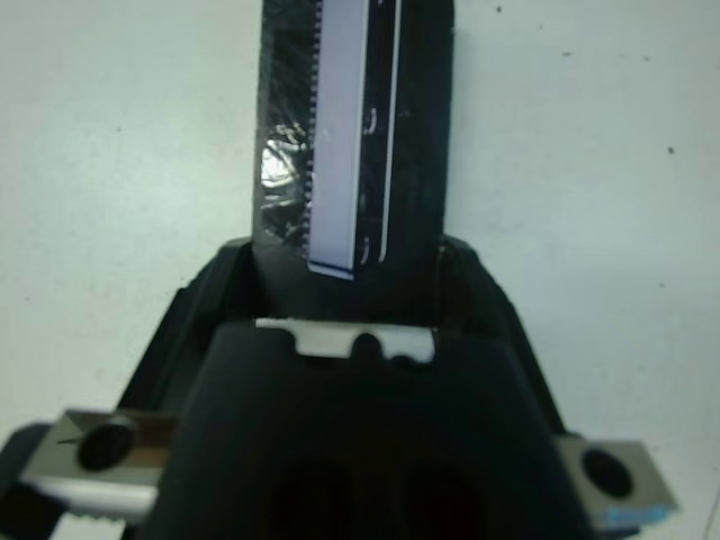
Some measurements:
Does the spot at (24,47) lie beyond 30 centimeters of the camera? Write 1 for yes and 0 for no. 0
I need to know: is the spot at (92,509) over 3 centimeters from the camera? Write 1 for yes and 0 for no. 1
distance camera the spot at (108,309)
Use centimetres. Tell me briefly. Estimated at 11.6 centimeters.
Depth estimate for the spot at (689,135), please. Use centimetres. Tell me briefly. The camera is 13.8 centimeters from the spot at (689,135).
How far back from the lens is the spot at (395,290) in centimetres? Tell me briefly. Somewhere near 10.9 centimeters.
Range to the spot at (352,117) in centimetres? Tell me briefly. Around 10.4 centimeters.
